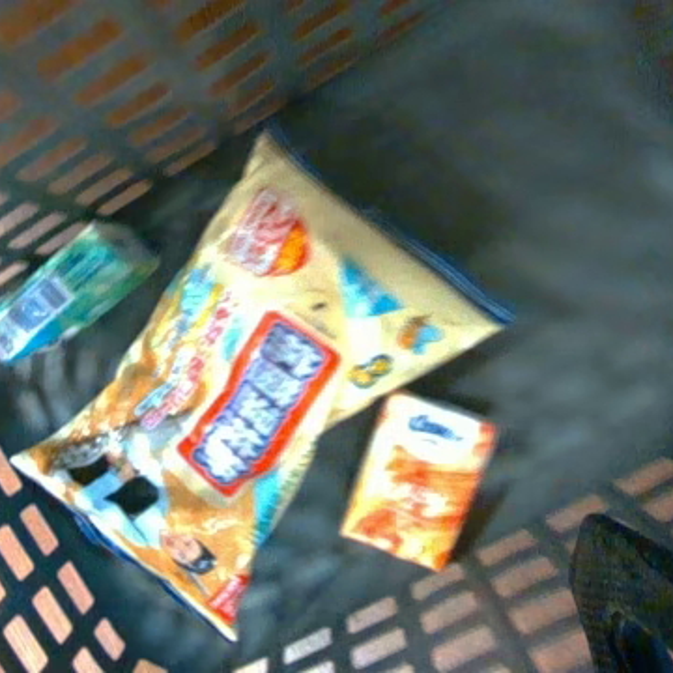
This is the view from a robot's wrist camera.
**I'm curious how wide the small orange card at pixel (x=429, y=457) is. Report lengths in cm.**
5.1

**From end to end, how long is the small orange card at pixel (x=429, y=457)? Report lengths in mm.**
73

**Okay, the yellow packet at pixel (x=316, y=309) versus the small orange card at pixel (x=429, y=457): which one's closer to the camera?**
yellow packet

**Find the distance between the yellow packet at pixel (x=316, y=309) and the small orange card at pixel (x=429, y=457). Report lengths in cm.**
9.4

